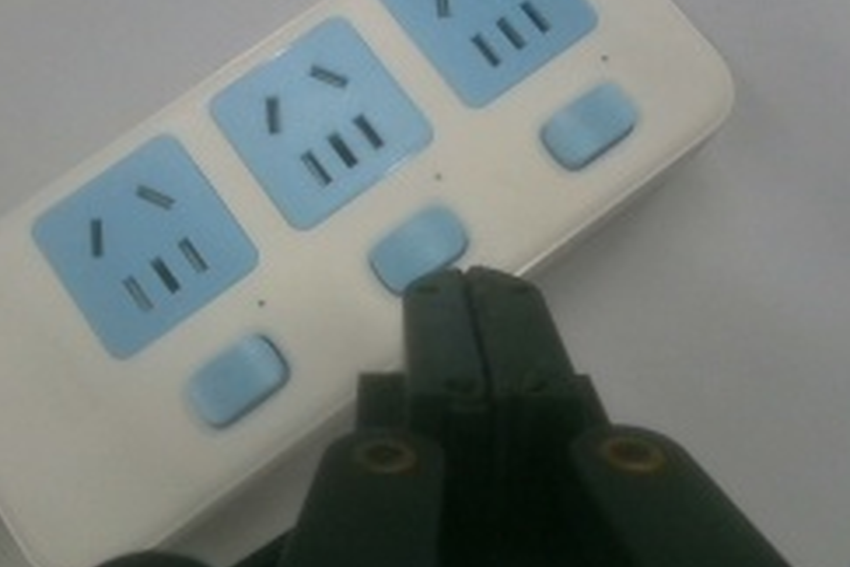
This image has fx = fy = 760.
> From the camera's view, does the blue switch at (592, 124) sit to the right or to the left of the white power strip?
right
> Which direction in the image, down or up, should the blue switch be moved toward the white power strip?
down
